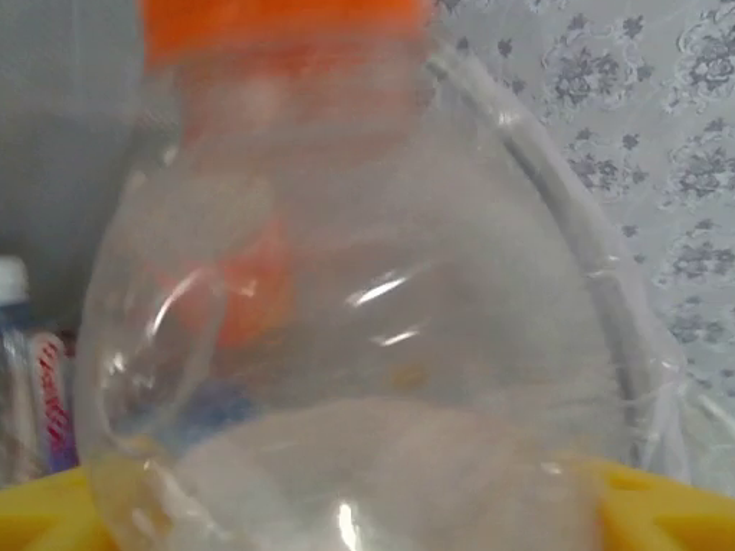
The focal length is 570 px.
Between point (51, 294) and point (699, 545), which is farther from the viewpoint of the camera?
point (51, 294)

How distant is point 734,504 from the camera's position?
0.073m

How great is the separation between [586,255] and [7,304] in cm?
22.9

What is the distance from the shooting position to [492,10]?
15.94 inches

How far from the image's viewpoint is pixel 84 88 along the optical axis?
0.206 meters

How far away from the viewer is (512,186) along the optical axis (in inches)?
6.98

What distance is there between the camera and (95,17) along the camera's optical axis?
184 mm

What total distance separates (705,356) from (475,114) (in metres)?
0.473

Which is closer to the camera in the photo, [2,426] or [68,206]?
[2,426]

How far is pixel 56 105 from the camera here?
207 mm

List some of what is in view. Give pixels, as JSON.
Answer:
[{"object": "orange label", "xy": [340, 358]}]

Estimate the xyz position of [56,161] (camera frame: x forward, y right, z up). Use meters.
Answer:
(0.228, -0.129, 0.047)

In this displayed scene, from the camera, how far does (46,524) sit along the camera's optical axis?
67mm

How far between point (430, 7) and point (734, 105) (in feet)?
0.718

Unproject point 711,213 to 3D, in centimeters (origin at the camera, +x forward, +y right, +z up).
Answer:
(43.2, 25.9, 4.7)

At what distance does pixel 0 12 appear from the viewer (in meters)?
0.167

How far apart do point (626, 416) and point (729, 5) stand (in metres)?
0.310
